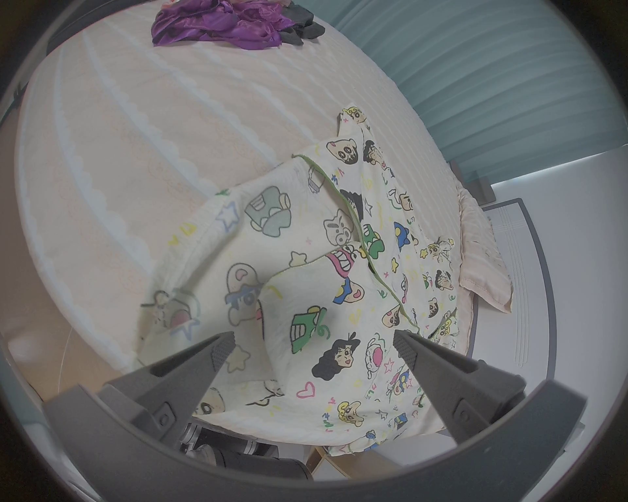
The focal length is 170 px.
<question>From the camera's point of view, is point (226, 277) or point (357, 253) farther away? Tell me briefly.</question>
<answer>Checking point (357, 253) against point (226, 277), the farther from the camera turns out to be point (357, 253).</answer>
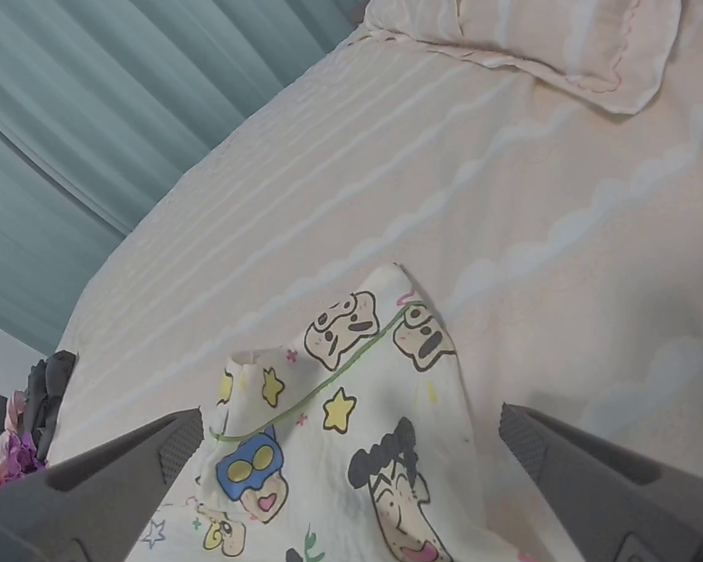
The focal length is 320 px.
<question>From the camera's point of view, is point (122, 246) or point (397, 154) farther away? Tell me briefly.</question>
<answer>Checking point (397, 154) against point (122, 246), the farther from the camera turns out to be point (122, 246).</answer>
